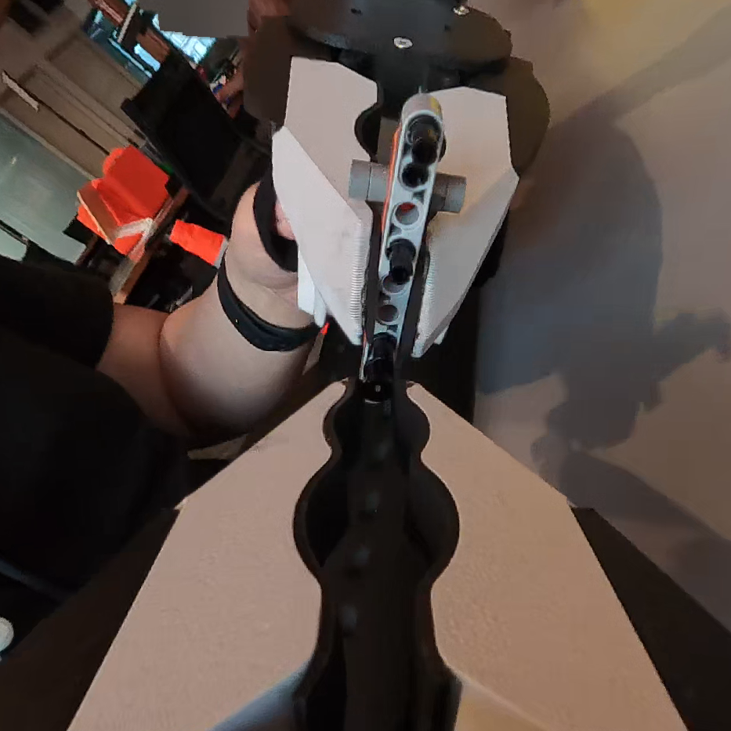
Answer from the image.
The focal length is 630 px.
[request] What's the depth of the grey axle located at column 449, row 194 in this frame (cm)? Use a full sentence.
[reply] From the lens, the grey axle located at column 449, row 194 is about 14.0 cm away.
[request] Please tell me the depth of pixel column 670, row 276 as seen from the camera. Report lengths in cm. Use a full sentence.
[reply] The distance between the camera and pixel column 670, row 276 comes out to 20.1 cm.
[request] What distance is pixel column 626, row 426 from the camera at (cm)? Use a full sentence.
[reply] Pixel column 626, row 426 has a depth from the camera of 17.6 cm.
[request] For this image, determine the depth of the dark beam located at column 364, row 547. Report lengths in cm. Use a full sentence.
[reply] From the viewpoint of this photo, the dark beam located at column 364, row 547 is 20.1 cm away.
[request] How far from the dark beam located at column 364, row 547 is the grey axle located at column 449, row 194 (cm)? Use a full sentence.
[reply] The direct distance between the grey axle located at column 449, row 194 and the dark beam located at column 364, row 547 works out to 11.6 cm.
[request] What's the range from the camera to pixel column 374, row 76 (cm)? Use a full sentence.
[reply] The distance between the camera and pixel column 374, row 76 comes out to 20.9 cm.
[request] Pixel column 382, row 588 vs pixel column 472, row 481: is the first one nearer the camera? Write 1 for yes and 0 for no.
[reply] 0
